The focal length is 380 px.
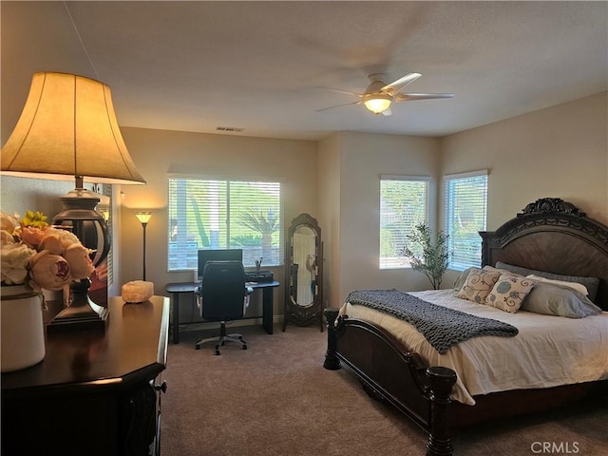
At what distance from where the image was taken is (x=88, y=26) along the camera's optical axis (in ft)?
7.65

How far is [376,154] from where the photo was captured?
5.34m

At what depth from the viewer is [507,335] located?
271 centimetres

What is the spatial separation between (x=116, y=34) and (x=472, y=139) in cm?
437

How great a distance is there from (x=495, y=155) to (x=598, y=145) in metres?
1.21

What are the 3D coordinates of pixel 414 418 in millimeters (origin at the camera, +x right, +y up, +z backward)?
(771, -1327, -2652)

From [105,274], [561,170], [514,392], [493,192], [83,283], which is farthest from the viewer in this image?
[493,192]

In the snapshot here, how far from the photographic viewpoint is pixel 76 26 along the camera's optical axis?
2328mm

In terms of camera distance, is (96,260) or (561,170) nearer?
(96,260)

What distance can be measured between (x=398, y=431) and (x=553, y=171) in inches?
124

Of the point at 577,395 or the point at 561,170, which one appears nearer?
the point at 577,395

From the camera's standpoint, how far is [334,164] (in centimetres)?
532

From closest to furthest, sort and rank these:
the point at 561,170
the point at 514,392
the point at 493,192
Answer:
the point at 514,392, the point at 561,170, the point at 493,192

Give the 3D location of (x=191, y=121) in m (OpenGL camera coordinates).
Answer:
(-1.38, 1.31, -4.65)

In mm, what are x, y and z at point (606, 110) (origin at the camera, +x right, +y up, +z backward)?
(2830, 1097, -3561)

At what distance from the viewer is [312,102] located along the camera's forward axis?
3.87 m

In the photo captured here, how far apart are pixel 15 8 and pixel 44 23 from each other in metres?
0.41

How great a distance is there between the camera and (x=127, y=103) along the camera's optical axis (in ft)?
12.8

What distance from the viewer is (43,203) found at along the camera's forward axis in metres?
1.82

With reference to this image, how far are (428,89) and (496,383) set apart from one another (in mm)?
2532

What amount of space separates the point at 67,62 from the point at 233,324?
3.99m

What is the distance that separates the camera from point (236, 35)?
246cm

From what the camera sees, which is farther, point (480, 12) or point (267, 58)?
point (267, 58)
